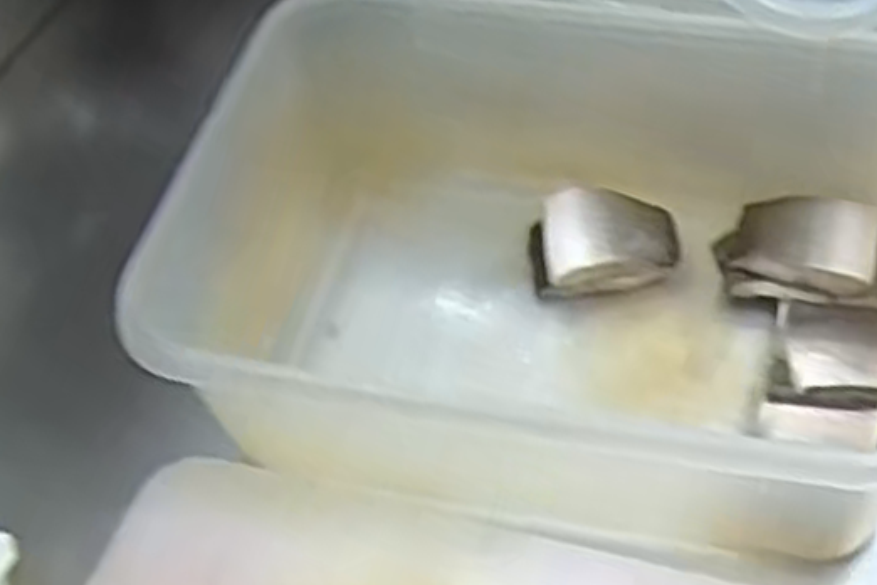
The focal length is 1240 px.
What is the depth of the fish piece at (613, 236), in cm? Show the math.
Opposite edges: (528, 244), (680, 245)
Physical size ≈ 7.1 cm
Size in pixels = √((680 − 528)² + (245 − 244)²) = 152 px
Depth = focal length × physical size ÷ size in pixels = 1240 × 7.1 ÷ 152 = 57.9 cm
